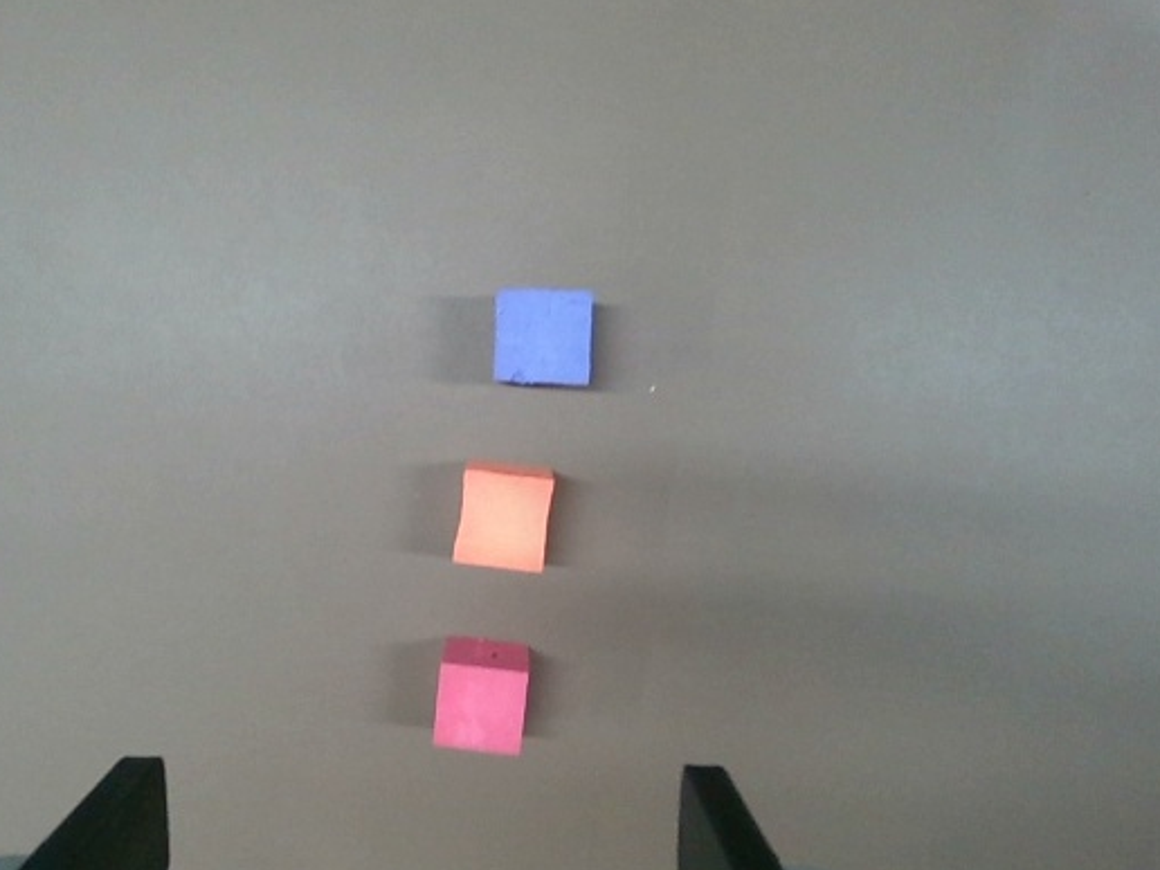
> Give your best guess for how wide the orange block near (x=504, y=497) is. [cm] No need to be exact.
6 cm
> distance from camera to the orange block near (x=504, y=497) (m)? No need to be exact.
0.57 m
